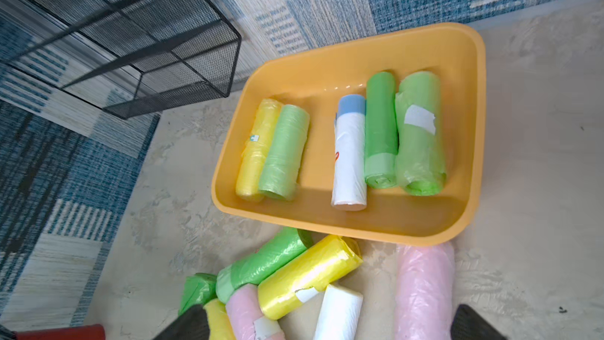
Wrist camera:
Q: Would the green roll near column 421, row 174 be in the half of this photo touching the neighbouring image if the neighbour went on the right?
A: yes
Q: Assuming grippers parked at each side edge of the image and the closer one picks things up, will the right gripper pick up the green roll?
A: yes
